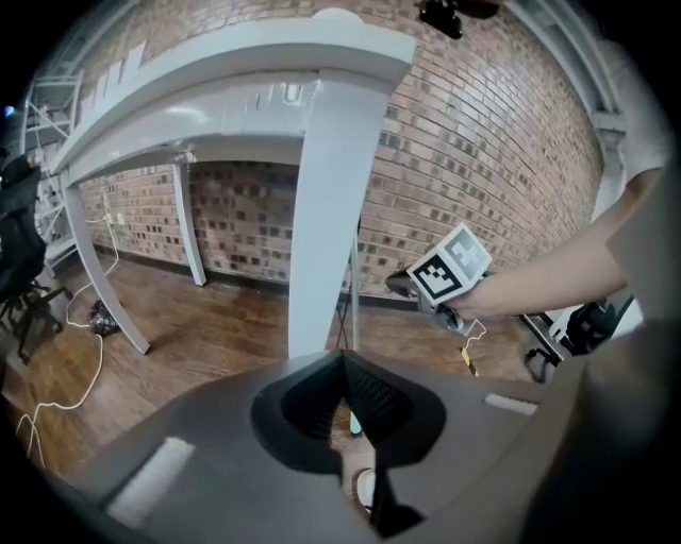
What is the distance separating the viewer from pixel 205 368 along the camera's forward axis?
18.36 inches

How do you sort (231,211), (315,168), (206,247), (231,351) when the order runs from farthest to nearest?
(206,247)
(231,211)
(231,351)
(315,168)

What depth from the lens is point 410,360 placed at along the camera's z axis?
0.70 metres

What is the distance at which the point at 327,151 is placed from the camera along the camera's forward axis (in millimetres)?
95

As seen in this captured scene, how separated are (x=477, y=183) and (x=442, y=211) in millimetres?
257

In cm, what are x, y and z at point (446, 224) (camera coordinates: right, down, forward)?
(55.4, -24.2, 72.1)

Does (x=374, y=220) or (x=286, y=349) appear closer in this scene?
(x=286, y=349)

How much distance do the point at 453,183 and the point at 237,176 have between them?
999 millimetres

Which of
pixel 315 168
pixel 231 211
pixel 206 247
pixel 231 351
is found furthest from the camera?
pixel 206 247

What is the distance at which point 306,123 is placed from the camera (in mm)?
84

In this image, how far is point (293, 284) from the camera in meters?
0.16

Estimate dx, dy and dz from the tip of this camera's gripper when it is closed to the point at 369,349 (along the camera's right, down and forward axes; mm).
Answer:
(142, 327, 620)

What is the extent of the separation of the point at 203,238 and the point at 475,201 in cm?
147.1

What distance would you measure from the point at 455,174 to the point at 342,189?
83.0 centimetres

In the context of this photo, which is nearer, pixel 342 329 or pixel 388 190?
pixel 388 190

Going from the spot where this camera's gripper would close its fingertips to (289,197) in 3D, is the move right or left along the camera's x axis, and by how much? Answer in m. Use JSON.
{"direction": "left", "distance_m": 0.222}

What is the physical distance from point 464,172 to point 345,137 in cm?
86.3

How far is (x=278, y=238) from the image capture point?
2.456 feet

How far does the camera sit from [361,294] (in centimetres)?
93.5

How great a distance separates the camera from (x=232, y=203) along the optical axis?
2.119ft

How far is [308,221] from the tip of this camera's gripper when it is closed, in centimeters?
10.0

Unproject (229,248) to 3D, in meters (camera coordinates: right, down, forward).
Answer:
(-0.592, -0.126, 0.764)

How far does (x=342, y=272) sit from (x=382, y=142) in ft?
2.22

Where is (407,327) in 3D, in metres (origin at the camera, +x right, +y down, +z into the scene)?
(0.408, 0.340, 0.891)

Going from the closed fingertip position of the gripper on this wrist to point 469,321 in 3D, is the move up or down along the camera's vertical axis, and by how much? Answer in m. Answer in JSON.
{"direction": "down", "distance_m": 0.028}

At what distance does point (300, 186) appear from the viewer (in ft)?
0.36

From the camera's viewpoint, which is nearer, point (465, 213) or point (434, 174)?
point (434, 174)
